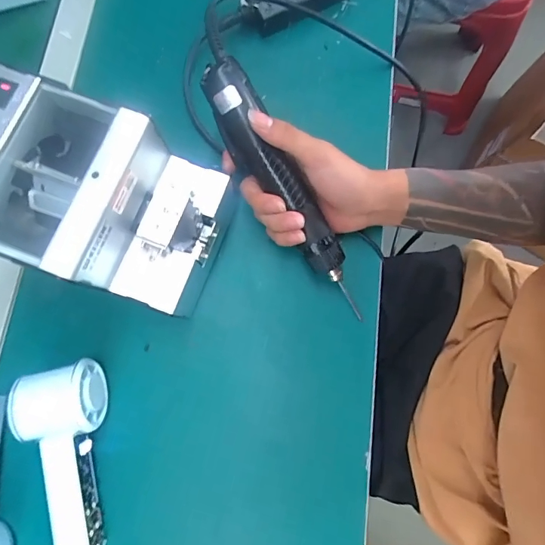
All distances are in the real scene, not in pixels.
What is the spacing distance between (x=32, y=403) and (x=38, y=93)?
24.5cm

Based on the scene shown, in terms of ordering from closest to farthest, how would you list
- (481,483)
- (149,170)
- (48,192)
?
(48,192)
(149,170)
(481,483)

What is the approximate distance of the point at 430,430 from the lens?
49.2 cm

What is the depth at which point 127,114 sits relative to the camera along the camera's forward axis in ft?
0.920

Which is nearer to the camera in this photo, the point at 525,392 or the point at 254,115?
the point at 254,115

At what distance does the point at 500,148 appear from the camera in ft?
2.749

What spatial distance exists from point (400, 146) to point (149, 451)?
3.025 feet

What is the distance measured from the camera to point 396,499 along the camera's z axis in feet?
1.721

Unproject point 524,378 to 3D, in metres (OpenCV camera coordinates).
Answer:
(0.235, 0.096, 0.403)

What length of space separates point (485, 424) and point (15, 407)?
0.454 m

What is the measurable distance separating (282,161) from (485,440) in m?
0.369

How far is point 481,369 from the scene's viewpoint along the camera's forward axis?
0.486m

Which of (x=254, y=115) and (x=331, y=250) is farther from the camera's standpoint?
(x=331, y=250)

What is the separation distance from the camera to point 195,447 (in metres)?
0.421

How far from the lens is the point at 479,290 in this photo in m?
0.501

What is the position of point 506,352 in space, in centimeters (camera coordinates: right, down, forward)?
(23.7, 7.8, 43.3)

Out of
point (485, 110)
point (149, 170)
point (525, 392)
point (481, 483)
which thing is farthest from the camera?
point (485, 110)

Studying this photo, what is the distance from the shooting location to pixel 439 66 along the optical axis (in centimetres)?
125.5

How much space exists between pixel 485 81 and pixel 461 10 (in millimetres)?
368

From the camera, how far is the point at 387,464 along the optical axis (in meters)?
0.499

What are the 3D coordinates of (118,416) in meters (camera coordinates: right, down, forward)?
(-0.143, 0.130, 0.407)

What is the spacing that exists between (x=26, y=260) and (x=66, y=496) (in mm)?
204

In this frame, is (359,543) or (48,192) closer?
(48,192)
